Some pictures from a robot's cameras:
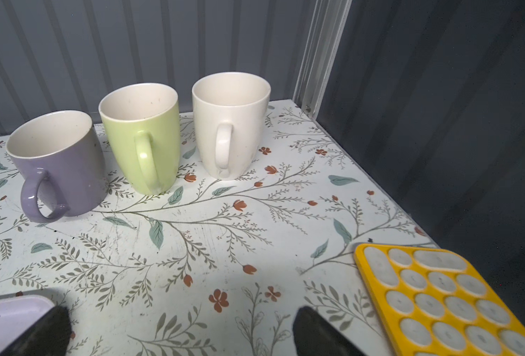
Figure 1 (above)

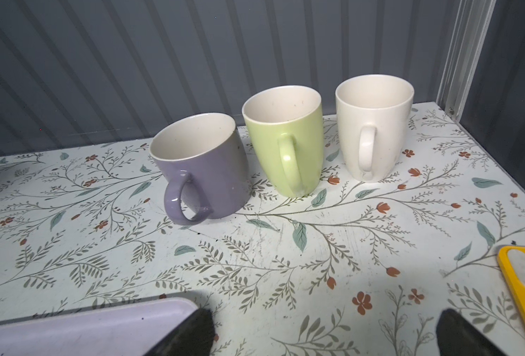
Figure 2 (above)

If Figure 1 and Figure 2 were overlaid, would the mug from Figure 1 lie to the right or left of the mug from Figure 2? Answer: left
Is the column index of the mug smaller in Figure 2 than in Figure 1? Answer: no
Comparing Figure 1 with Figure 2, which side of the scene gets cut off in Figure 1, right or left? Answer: left
